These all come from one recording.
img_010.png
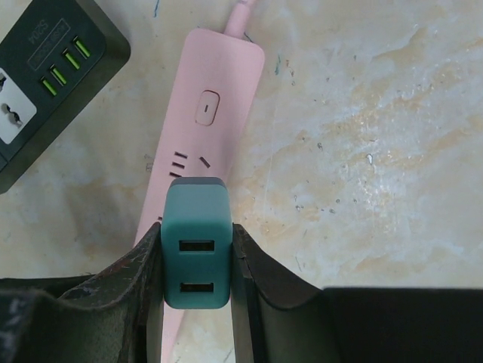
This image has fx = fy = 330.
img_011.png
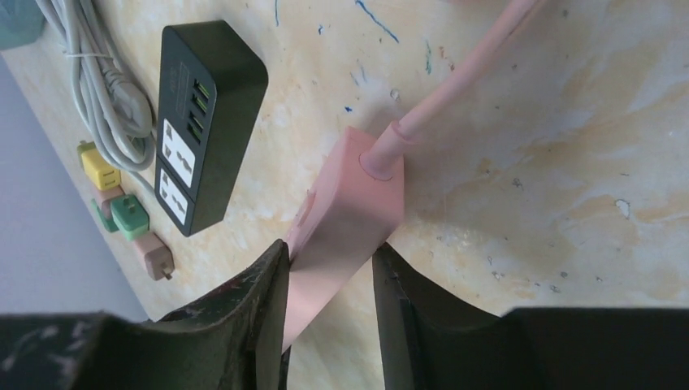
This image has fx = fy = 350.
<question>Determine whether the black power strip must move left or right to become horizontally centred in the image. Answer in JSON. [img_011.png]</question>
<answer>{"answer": "right"}</answer>
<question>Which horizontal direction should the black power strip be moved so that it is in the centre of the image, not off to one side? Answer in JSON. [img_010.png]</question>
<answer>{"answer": "right"}</answer>
